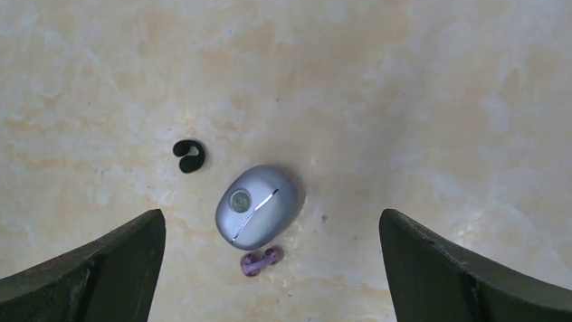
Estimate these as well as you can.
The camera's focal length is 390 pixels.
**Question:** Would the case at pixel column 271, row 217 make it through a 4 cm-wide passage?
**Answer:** No

